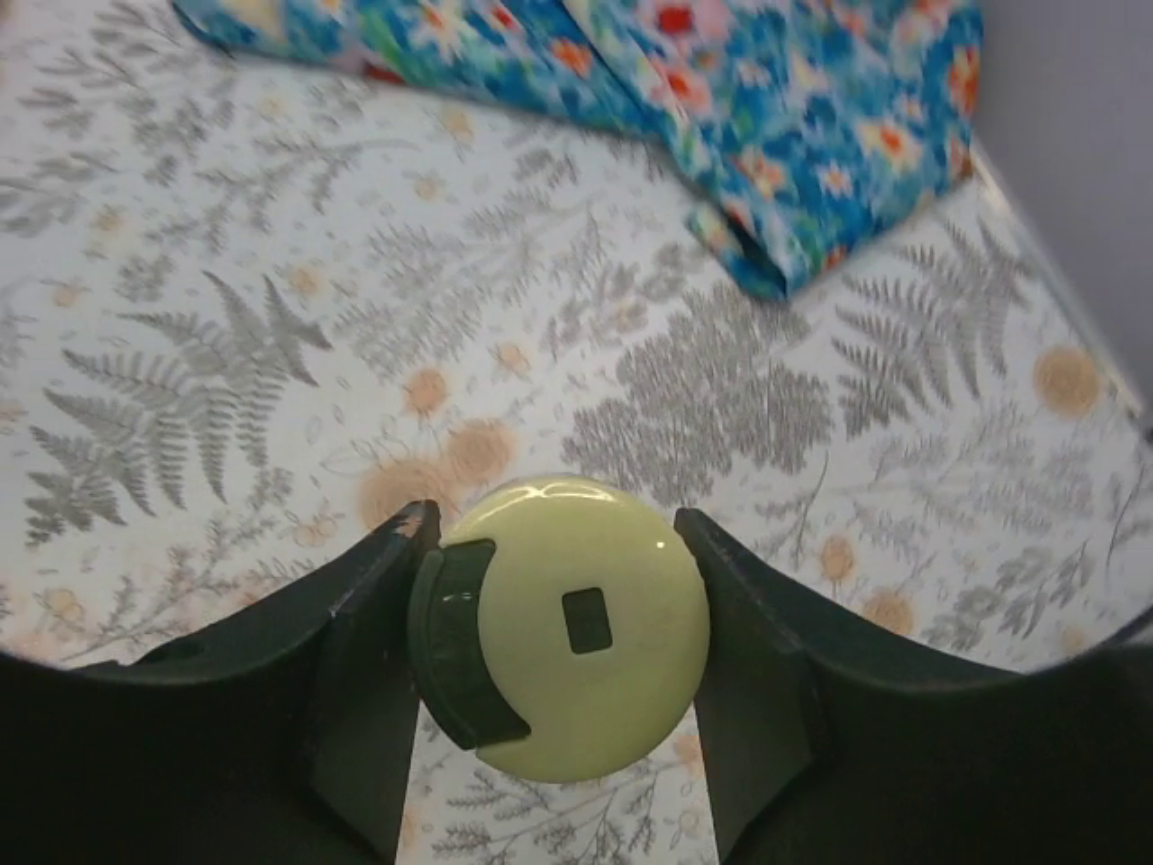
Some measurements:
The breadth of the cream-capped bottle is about 4.6 centimetres.
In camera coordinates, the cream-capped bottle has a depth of 10.8 centimetres.
